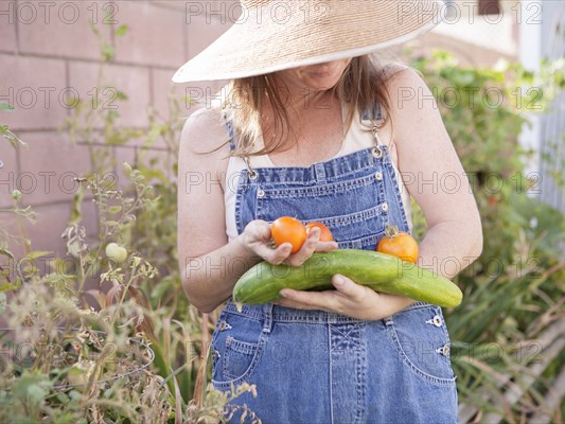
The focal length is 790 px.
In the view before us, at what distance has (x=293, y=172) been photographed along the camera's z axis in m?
2.12

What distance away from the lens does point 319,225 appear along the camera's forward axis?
1.94 m

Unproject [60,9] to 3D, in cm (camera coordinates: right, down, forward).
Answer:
(-94, -86, 333)

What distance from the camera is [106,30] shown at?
3.59 m

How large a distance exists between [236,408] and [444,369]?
56 centimetres

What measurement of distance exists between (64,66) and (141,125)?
57 centimetres

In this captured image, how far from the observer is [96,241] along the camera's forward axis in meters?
3.58

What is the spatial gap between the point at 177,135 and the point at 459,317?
5.99 ft

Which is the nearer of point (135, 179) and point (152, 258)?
point (135, 179)

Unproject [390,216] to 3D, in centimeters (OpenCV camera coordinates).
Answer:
(29, 1, 213)

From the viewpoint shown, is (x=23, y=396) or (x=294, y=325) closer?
(x=23, y=396)

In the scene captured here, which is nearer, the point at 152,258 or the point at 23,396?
the point at 23,396

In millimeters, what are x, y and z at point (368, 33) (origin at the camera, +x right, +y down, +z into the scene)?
(210, -438, 1927)

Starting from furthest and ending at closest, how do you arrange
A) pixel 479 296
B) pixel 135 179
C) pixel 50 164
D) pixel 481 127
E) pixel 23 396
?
pixel 481 127 → pixel 479 296 → pixel 50 164 → pixel 135 179 → pixel 23 396

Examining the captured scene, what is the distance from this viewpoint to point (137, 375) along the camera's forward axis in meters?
1.94

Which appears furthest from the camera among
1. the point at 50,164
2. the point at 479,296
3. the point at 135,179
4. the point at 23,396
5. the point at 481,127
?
the point at 481,127

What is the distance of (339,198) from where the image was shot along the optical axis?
83.1 inches

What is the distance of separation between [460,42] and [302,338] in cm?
745

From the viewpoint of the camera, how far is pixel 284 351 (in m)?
2.05

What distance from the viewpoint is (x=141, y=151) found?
141 inches

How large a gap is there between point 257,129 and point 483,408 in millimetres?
2266

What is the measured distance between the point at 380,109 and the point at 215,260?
0.61m

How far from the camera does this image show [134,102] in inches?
149
